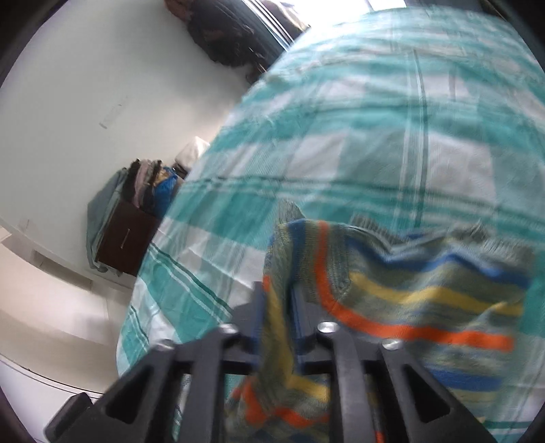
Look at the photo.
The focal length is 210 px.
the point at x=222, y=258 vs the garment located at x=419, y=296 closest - the garment located at x=419, y=296
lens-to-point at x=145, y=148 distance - 133.3 centimeters
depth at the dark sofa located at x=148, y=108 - not in view
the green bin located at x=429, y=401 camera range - not in the image
